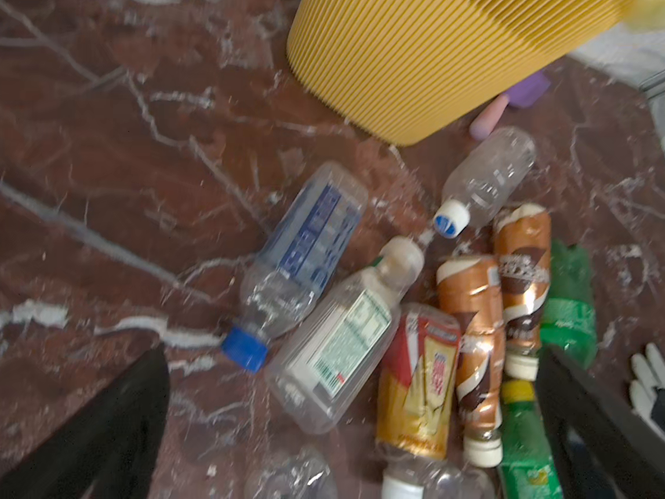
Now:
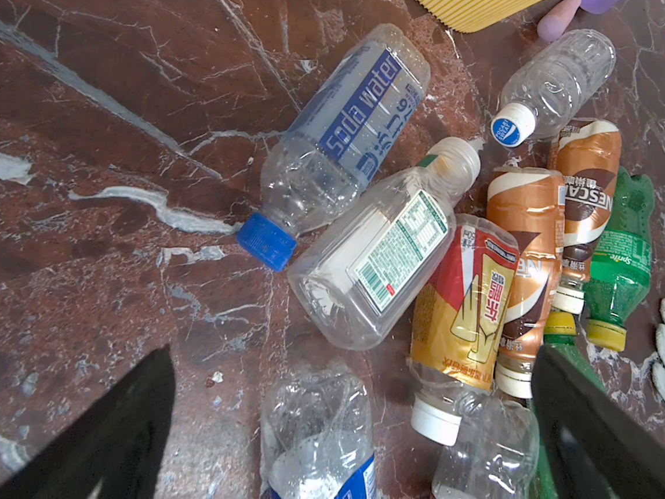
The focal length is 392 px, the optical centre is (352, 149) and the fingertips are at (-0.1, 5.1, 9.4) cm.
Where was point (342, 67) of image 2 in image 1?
[297, 201]
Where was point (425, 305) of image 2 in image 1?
[384, 388]
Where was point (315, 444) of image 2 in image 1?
out of view
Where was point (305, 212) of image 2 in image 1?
[272, 321]
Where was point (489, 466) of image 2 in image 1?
out of view
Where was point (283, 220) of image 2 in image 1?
[255, 331]
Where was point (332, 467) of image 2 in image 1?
out of view
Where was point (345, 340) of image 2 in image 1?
[311, 426]
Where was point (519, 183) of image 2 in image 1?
[457, 270]
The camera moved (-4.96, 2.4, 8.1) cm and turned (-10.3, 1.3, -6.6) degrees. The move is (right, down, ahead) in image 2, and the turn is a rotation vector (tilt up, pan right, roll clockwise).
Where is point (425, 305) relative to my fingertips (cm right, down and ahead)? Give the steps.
Match in image 1: (384, 388)
Lens distortion: small
Without the rotation = (384, 388) rotated by (10.3, -1.3, 6.6) degrees = (351, 301)
Disparity in x = 351 − 425 = -74 px
Pixels from centre = 351 − 352 = -1 px
Depth = (focal length × move right − pixels from centre × move ahead) ÷ disparity = (392 × (-4.96) − (-1) × 8.1) ÷ (-74) = (-1944.32 − (-8.1)) ÷ (-74) = -1936.22 ÷ (-74) = 26.2 cm
Right of the camera ≈ 4.8 cm
Down from the camera ≈ 9.7 cm
From the fingertips = (right, down, depth) − fingertips = (4.8, 9.7, 26.2) − (-0.1, 5.1, 9.4) = (4.9, 4.6, 16.8) cm
If I closed now, would that point be between the fingertips? no
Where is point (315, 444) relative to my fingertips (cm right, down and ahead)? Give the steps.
Match in image 1: out of view, so can't triangulate
Estimated depth ≈ 20.3 cm
Right of the camera ≈ -1.9 cm
Down from the camera ≈ 14.3 cm
From the fingertips = (right, down, depth) − fingertips = (-1.9, 14.3, 20.3) − (-0.1, 5.1, 9.4) = (-1.8, 9.2, 10.9) cm
If I closed now, would that point be between the fingertips? no
